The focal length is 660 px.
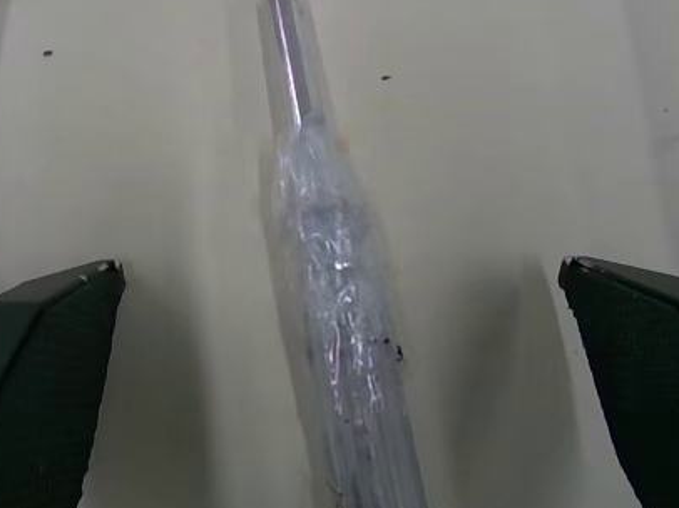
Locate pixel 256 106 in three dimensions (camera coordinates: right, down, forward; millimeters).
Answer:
(-14, -26, 112)

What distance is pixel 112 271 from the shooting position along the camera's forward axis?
0.097 m

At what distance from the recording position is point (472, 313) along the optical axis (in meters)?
0.109

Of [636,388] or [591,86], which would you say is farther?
[591,86]

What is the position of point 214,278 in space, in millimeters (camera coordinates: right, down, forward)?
(-20, 4, 105)

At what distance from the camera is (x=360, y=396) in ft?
0.321

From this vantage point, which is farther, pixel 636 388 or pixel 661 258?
pixel 661 258

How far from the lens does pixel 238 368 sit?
10.2 centimetres

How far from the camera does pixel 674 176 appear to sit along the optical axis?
4.84 inches

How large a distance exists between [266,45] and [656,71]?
7.5 cm

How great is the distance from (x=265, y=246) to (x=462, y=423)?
0.137 ft

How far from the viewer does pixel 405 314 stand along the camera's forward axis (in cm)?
10.7

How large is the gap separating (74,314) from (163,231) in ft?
0.092

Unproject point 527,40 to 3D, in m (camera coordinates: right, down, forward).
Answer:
(0.035, -0.040, 0.125)

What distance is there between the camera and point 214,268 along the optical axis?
0.105 meters

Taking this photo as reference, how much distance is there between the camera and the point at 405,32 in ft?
0.395

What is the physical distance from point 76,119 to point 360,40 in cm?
5.2

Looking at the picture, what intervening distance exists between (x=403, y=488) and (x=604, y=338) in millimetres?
35

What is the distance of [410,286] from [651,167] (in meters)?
0.052

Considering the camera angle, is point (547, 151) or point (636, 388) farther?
point (547, 151)

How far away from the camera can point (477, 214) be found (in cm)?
11.4
